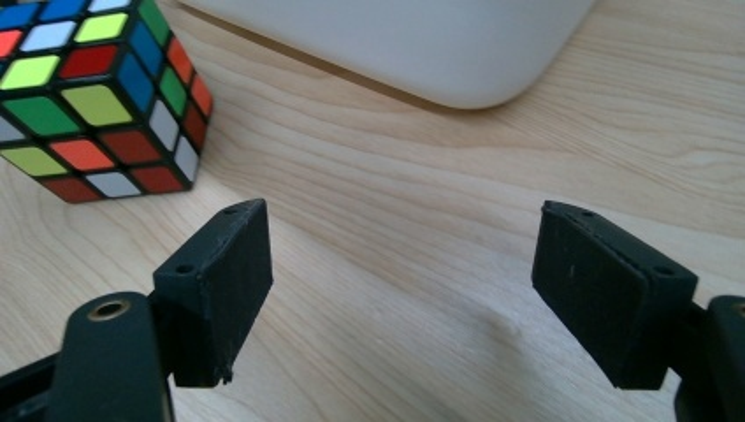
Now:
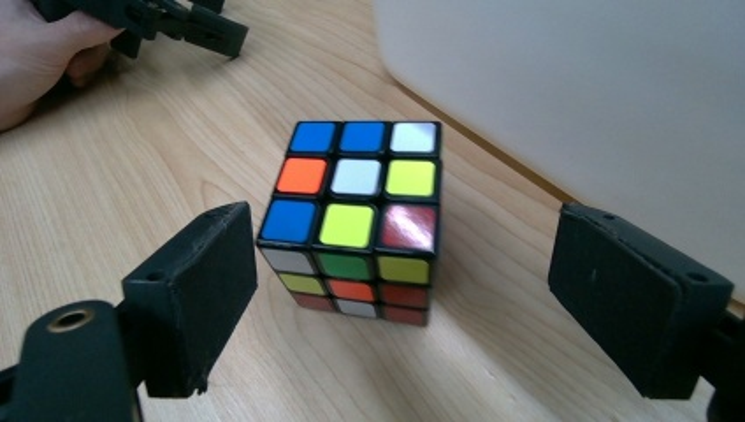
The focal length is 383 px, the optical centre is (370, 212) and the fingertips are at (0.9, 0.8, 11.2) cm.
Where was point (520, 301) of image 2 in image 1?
[278, 152]
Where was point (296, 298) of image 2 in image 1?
[51, 189]
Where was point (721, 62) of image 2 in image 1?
out of view
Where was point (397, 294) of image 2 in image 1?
[125, 146]
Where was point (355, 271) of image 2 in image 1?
[59, 121]
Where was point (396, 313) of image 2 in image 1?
[151, 179]
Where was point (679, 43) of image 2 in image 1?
out of view
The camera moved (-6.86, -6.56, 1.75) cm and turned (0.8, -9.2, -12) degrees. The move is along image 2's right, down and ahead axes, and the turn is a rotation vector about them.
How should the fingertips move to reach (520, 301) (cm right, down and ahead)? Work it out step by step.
Same point in image 1: (278, 152)
Lens distortion: small
With the camera's turn undone = (278, 152) rotated by (-0.8, 9.2, 12) degrees = (354, 148)
Shift in x = 354 - 520 = -166 px
Pixels from centre = 354 - 370 = -16 px
Depth = (focal length * move right - pixels from centre * move ahead) / shift = (383 * (-6.86) - (-16) * 1.75) / (-166) = (-2627.38 - (-28)) / (-166) = -2599.38 / (-166) = 15.7 cm
Right of the camera = (x - centre x) * depth / focal length = (520 - 370) * 15.7 / 383 = 6.1 cm
Down from the camera = (y - centre y) * depth / focal length = (301 - 212) * 15.7 / 383 = 3.6 cm
From the fingertips = (right, down, depth) - fingertips = (6.1, 3.6, 15.7) - (0.9, 0.8, 11.2) = (5.2, 2.8, 4.5) cm
Between the fingers? no
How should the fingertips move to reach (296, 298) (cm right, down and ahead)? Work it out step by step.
Same point in image 1: (51, 189)
Lens distortion: small
With the camera's turn undone = (51, 189) rotated by (-0.8, 9.2, 12) degrees = (153, 144)
Shift in y = 144 - 298 = -154 px
Pixels from centre = 144 - 212 = -68 px
Depth = (focal length * move down - pixels from centre * move ahead) / shift = (383 * (-6.56) - (-68) * 1.75) / (-154) = (-2512.48 - (-119)) / (-154) = -2393.48 / (-154) = 15.5 cm
Right of the camera = (x - centre x) * depth / focal length = (296 - 370) * 15.5 / 383 = -3.0 cm
Down from the camera = (y - centre y) * depth / focal length = (298 - 212) * 15.5 / 383 = 3.5 cm
From the fingertips = (right, down, depth) - fingertips = (-3.0, 3.5, 15.5) - (0.9, 0.8, 11.2) = (-3.9, 2.7, 4.3) cm
Between the fingers? no
